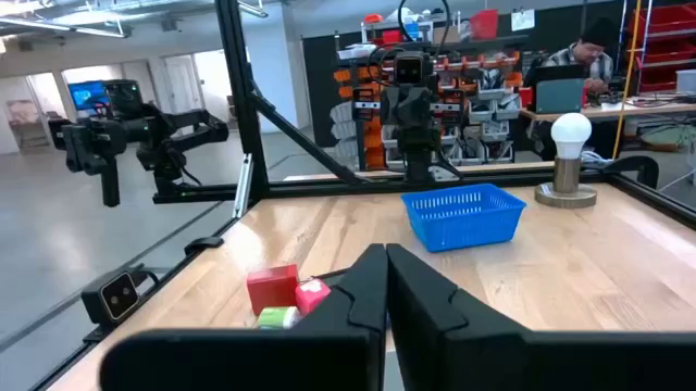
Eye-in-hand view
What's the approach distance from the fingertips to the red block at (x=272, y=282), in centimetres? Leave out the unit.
23.2
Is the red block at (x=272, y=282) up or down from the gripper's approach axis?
down
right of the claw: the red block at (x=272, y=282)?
No
